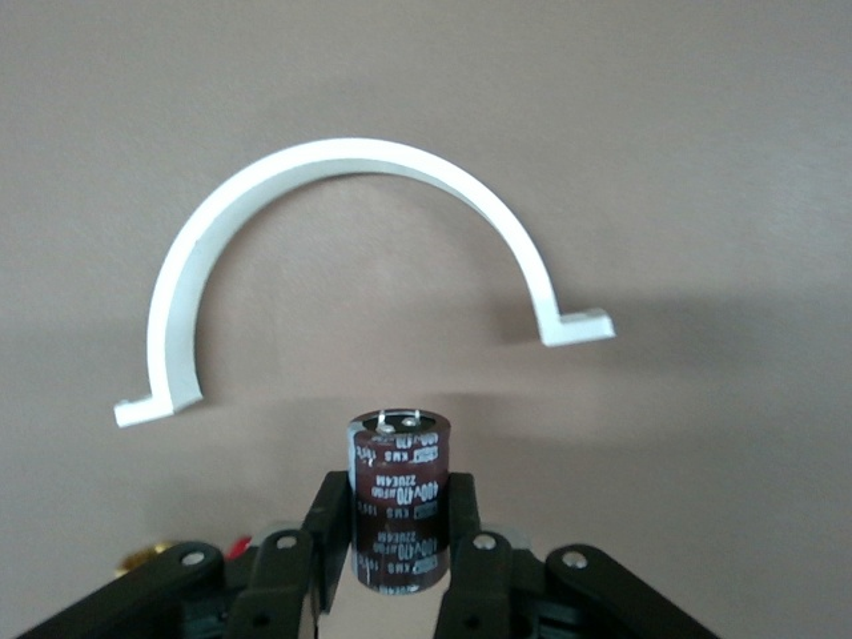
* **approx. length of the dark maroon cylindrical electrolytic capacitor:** 5.1 centimeters
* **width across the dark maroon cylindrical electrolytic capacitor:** 2.5 centimeters
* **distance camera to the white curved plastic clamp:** 19.4 centimeters
